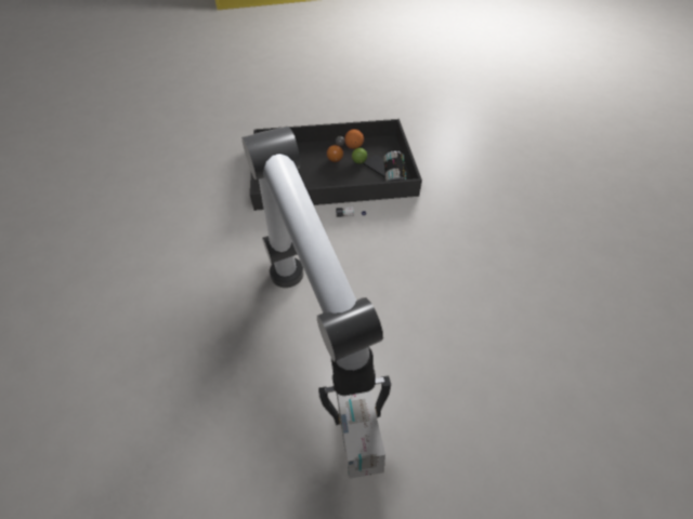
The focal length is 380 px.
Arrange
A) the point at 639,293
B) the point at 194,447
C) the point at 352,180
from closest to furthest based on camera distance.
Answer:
the point at 194,447 → the point at 639,293 → the point at 352,180

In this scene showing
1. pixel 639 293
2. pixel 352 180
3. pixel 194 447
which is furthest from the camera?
pixel 352 180

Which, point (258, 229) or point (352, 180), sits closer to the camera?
point (258, 229)

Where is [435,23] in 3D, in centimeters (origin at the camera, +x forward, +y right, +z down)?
(240.9, 56.6, -149.8)

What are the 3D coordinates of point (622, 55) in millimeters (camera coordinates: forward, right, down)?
(2097, 1519, -1125)

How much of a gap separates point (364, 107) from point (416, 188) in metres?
0.65

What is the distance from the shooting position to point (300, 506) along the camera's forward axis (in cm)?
79.2

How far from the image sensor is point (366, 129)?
62.60 inches

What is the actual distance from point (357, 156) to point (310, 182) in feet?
0.69

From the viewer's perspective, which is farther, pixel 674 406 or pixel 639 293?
pixel 639 293

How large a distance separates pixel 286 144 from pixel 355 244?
614 millimetres

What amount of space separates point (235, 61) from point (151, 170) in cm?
96.7

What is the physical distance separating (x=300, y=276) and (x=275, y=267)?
78 mm

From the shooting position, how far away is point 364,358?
0.63 metres

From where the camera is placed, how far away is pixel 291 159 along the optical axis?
26.75 inches

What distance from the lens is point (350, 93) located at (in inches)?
73.35

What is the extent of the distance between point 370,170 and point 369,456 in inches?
41.80

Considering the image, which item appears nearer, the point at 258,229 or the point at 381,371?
the point at 381,371

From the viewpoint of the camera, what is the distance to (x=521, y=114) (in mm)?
1733

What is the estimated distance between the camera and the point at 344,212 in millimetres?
1302

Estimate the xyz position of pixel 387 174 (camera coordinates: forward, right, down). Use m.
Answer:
(1.373, 0.147, -0.307)

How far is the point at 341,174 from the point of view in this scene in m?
1.47

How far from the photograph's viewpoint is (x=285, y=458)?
0.85m
